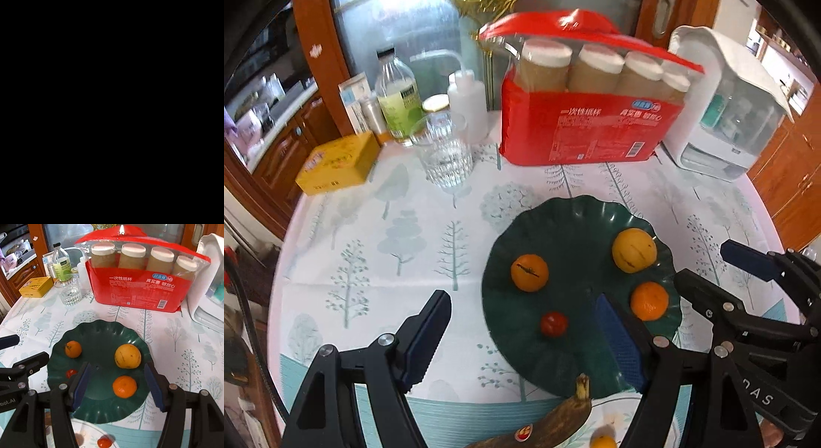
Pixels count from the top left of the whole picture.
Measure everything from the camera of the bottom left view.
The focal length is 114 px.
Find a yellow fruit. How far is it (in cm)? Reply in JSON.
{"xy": [128, 356], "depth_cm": 21.5}
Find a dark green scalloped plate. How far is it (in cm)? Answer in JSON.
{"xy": [98, 340], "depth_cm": 28.1}
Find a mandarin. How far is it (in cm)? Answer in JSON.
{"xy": [124, 386], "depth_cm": 19.7}
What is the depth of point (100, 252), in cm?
20.0
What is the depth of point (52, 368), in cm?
22.8
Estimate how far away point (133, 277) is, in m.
0.24
